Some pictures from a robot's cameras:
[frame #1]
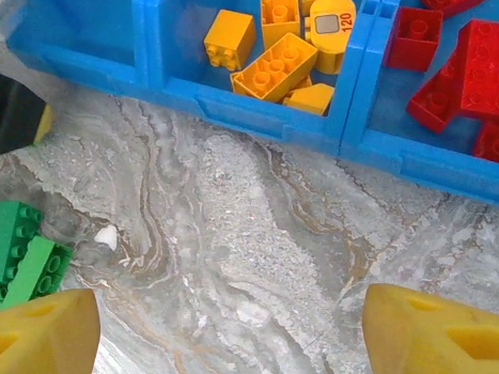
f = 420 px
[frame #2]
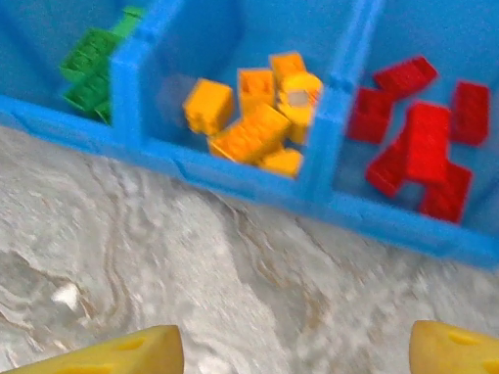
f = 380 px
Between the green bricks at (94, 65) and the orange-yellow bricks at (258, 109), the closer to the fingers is the orange-yellow bricks.
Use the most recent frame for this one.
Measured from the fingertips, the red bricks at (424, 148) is 243mm away.
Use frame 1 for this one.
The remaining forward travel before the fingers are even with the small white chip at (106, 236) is 212mm.
